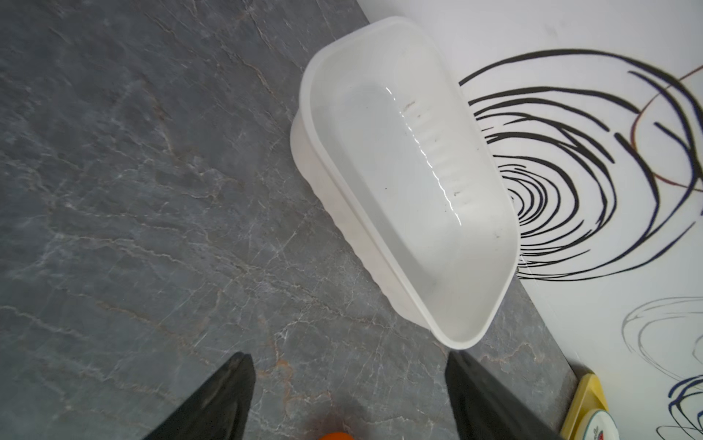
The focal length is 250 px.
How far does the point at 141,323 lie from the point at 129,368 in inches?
0.95

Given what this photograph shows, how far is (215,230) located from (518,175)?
342mm

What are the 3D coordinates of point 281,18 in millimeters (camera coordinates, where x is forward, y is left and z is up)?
(216, 60, 168)

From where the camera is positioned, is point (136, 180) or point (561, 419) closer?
point (136, 180)

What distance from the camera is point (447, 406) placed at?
0.27 meters

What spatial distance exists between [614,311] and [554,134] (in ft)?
0.92

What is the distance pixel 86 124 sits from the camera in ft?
0.48

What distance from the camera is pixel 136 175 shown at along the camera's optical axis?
155 millimetres

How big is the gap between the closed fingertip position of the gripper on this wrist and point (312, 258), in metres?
0.12

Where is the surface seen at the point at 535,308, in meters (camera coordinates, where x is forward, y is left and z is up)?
(0.391, -0.298, -0.128)

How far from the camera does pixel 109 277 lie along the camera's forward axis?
0.14m

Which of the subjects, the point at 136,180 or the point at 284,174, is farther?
the point at 284,174

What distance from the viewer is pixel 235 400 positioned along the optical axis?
0.08m

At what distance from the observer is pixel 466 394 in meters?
0.08

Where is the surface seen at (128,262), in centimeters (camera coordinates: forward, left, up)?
(15.0, 13.5, -2.3)

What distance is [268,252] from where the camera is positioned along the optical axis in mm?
192

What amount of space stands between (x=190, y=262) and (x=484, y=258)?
0.28 metres

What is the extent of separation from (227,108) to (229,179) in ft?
0.17

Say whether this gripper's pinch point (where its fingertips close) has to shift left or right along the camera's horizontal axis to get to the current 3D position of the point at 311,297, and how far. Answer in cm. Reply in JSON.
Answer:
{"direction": "left", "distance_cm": 3.1}

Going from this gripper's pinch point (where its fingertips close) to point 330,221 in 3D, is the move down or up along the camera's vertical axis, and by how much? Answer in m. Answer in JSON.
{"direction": "up", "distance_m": 0.052}

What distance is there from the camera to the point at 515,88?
0.829 feet

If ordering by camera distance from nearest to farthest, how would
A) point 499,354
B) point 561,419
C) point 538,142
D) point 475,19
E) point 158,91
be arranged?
point 158,91 < point 475,19 < point 538,142 < point 499,354 < point 561,419

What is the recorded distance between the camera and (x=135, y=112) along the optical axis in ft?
0.52

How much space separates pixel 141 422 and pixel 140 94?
0.627 ft

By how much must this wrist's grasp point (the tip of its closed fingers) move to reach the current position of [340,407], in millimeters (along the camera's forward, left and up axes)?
(114, 8, -97)

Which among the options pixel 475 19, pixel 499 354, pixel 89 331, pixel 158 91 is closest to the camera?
pixel 89 331

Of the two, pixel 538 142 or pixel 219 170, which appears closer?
pixel 219 170
